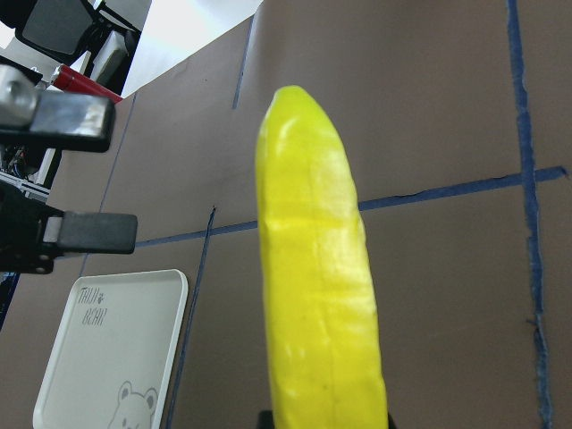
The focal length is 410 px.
Prompt: What distance separates point [333, 339] from the camera?
(A) 4cm
(B) 7cm
(C) 3cm
(D) 11cm
Response: D

Prompt: What distance separates point [259, 301] from the camera?
(A) 197cm
(B) 122cm
(C) 47cm
(D) 75cm
Response: C

Prompt: What distance separates point [144, 50] from the camera?
(A) 134cm
(B) 211cm
Response: A

